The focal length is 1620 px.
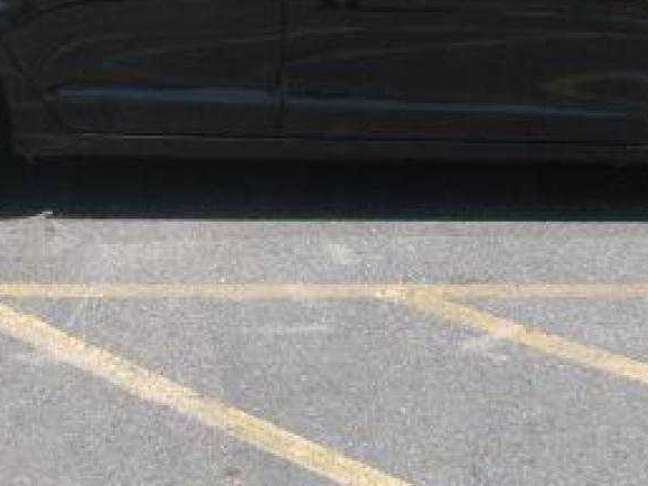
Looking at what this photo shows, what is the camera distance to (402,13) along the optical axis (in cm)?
543

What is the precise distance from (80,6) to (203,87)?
50 centimetres

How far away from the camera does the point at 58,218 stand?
5.80 metres

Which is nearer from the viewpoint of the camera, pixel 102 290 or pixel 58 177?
pixel 102 290

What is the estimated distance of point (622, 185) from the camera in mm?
6292

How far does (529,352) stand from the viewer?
183 inches

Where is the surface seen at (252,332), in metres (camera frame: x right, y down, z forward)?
(-0.21, 0.26, 4.78)

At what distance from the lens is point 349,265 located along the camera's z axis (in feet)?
17.6

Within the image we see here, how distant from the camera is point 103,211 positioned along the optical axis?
5.90m

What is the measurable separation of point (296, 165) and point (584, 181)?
115cm

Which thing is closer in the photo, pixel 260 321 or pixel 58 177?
pixel 260 321

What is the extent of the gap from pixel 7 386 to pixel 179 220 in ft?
5.01

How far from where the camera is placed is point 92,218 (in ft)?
19.1

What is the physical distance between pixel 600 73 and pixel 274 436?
2.06 m

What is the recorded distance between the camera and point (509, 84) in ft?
18.1

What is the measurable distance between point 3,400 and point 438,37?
202cm

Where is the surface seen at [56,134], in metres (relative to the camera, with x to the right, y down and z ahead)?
(-0.93, -0.37, 5.61)

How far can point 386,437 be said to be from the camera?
411 centimetres

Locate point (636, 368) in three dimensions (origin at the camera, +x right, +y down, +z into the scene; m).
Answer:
(0.87, 0.35, 4.55)

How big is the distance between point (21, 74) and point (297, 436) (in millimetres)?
2001
